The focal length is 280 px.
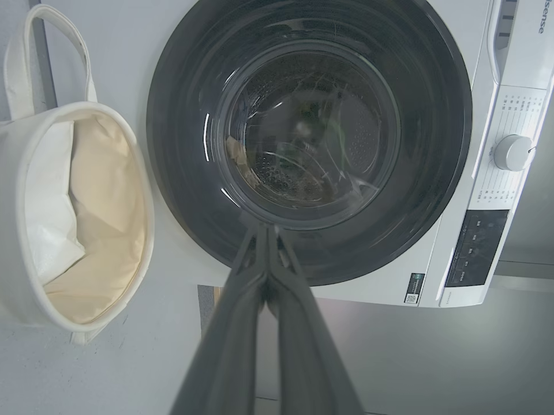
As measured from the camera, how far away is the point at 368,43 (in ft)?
1.31

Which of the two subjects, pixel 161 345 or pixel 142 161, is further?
pixel 161 345

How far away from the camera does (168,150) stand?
45.1cm

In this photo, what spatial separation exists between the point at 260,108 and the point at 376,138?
20.3 cm

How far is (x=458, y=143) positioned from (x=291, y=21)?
0.30 metres

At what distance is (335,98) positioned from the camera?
0.46 meters

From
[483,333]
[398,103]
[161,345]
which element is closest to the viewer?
[398,103]

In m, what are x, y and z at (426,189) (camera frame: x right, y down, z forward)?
(0.229, -0.027, 0.432)

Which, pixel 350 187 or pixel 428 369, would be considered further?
pixel 428 369

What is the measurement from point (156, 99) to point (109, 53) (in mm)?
131

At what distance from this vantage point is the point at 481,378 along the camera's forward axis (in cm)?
156.7

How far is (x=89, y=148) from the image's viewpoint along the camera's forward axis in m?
0.45

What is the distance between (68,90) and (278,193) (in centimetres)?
41.0

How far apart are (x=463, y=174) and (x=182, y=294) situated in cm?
112.6

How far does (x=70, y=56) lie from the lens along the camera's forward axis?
45.7 cm

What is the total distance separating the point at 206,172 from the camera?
0.48m

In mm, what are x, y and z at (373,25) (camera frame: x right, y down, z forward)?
(132, -252, 379)

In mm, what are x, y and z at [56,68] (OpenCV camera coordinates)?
(-382, -241, 466)

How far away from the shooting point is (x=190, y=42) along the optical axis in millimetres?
400

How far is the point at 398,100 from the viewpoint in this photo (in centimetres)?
43.3

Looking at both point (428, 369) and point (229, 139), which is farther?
point (428, 369)

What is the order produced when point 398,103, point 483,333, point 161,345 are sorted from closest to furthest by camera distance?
point 398,103 → point 161,345 → point 483,333

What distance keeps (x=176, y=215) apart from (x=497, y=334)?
176.6 centimetres
